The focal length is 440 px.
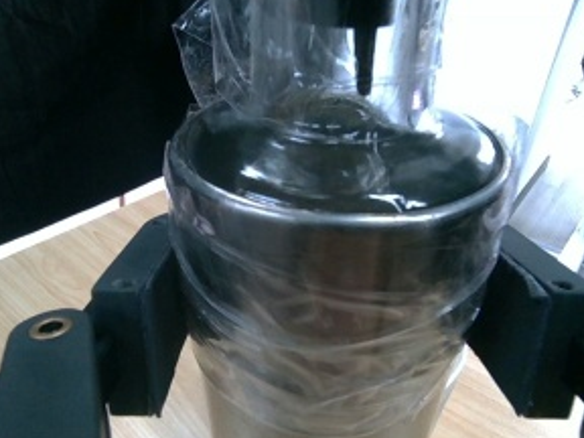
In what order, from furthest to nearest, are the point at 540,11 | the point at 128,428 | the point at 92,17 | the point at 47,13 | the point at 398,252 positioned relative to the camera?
1. the point at 540,11
2. the point at 92,17
3. the point at 47,13
4. the point at 128,428
5. the point at 398,252

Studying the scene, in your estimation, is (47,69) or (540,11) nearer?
(47,69)

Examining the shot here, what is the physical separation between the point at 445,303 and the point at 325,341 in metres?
0.020

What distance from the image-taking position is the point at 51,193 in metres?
1.240

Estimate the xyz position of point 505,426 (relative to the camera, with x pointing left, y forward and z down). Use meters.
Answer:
(-0.156, 0.324, 0.151)

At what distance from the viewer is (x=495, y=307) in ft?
0.280

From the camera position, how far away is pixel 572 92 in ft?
11.259

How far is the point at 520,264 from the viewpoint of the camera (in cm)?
8.0

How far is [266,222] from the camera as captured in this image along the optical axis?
0.199ft

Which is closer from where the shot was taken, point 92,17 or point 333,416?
point 333,416

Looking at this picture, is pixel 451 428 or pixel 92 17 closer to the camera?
pixel 451 428

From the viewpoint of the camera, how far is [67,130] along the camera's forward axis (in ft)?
3.972

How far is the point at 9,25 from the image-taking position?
1008 millimetres

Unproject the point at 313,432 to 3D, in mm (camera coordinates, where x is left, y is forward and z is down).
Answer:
(-4, 79, 38)

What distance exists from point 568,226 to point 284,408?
2.079 meters

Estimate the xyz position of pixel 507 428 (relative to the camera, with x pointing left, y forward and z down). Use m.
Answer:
(-0.156, 0.322, 0.152)

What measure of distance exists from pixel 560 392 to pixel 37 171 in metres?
1.344

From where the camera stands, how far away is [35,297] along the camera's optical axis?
0.414 m

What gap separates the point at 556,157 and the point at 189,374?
2.571 meters

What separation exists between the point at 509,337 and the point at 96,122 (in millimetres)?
1368

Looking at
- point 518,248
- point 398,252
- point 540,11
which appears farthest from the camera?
point 540,11

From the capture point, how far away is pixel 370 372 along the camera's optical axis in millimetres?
72

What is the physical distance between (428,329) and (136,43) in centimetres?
140.3
